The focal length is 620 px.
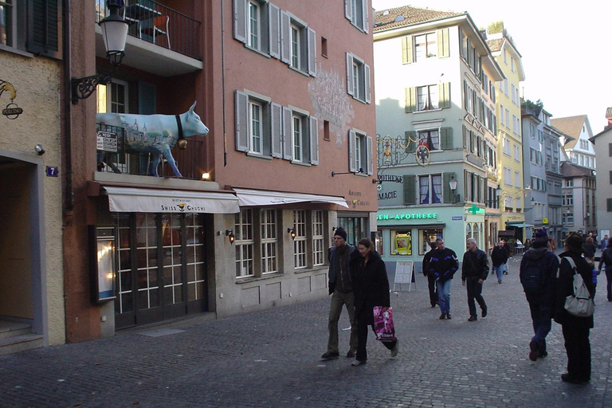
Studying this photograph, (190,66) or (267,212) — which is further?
(267,212)

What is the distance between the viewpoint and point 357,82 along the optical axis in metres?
23.3

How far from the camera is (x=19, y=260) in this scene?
10.4 m

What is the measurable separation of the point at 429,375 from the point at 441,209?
96.5 ft

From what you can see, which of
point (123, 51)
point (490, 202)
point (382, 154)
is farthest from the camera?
point (490, 202)

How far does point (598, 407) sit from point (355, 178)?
16.4 meters

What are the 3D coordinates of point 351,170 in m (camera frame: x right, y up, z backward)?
(1.62, 1.20, -22.11)

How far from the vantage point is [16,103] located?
9766 mm

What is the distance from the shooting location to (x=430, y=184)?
37.0 meters

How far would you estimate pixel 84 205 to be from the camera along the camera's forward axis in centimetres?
1075

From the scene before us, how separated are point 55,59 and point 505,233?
41.6 meters

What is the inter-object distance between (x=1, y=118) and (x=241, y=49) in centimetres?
731

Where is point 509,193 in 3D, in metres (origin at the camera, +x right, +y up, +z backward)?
(18.01, 0.95, -55.16)

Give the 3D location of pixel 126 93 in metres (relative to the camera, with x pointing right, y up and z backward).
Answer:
(-4.03, 2.48, -13.98)

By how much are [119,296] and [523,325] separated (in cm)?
786

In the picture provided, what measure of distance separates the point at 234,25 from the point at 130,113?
351cm

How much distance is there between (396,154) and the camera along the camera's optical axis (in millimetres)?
37656

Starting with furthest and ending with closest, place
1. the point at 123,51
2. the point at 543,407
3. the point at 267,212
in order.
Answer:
the point at 267,212 > the point at 123,51 > the point at 543,407

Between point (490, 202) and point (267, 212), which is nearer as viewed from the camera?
point (267, 212)

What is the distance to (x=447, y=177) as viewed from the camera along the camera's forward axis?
1430 inches

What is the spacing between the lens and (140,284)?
40.0 feet

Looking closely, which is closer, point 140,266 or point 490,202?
point 140,266

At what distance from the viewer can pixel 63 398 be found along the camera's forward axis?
7.00 m
